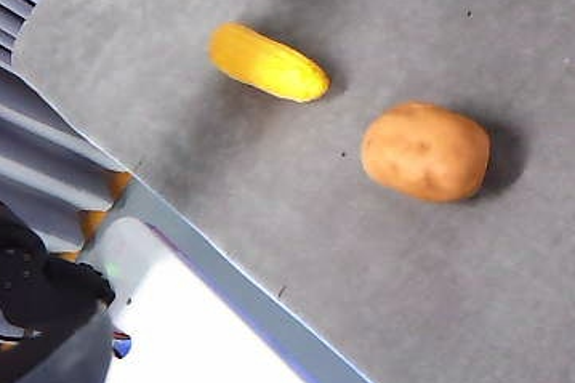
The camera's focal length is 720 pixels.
The yellow vegetable @ 249,56 is approximately 39 mm in width.
The z-distance from the camera to the yellow vegetable @ 249,56 is 586 mm.
